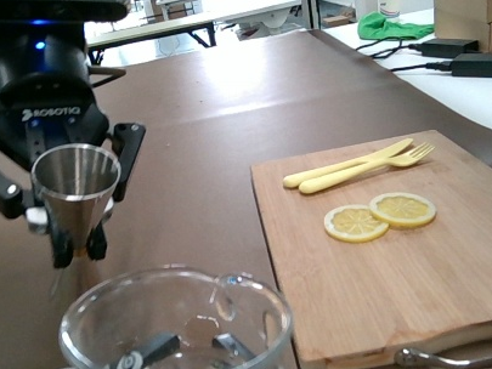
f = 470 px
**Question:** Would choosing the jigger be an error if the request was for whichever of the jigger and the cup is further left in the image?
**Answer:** no

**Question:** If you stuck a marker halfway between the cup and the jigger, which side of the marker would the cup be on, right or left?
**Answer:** right

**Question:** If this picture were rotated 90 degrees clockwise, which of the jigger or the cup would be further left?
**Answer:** the cup

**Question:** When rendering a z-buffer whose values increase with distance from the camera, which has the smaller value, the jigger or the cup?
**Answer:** the cup

